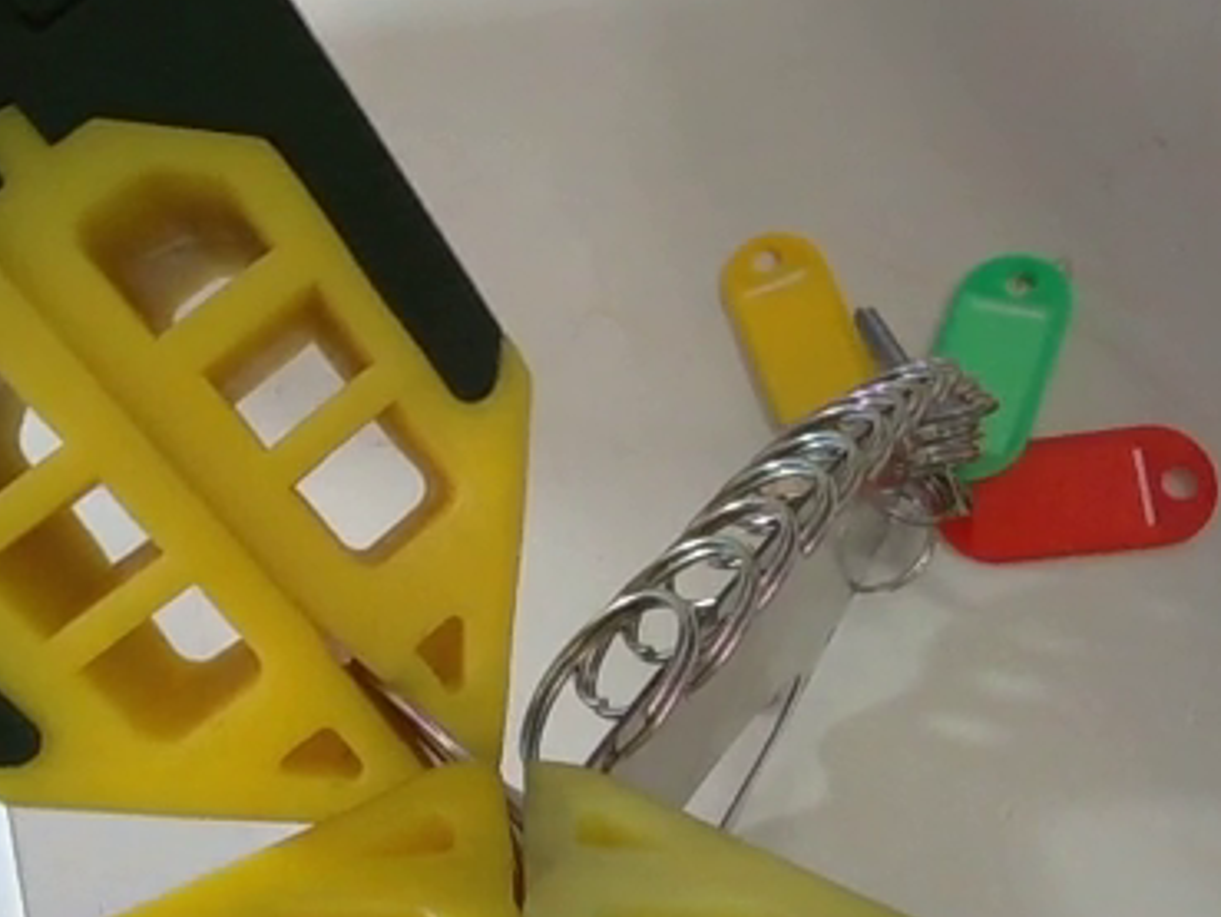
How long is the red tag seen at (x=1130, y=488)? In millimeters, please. 41mm.
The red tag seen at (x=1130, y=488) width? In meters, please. 0.022m.
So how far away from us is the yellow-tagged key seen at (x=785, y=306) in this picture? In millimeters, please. 267mm.
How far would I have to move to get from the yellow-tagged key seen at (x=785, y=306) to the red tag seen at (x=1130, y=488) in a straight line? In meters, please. 0.073m.
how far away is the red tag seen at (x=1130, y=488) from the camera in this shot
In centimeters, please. 23.4cm.
